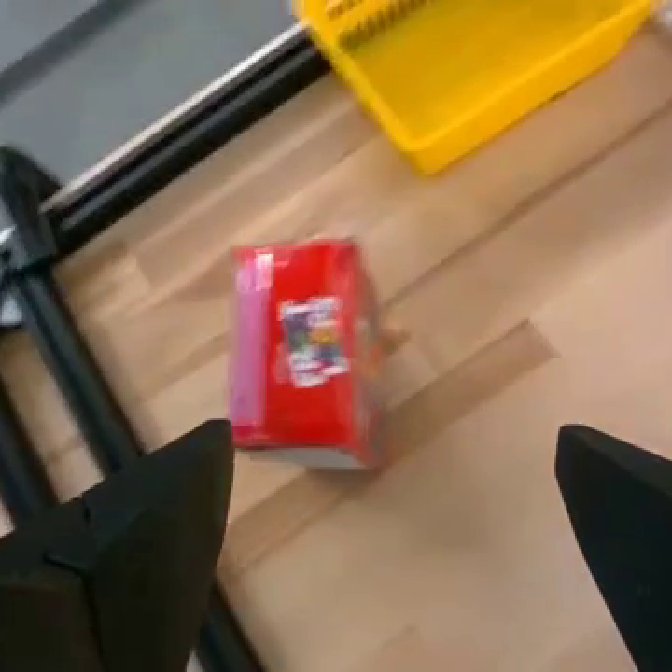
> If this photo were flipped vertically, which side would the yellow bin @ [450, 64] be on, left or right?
right
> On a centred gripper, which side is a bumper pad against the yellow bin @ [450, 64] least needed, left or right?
left
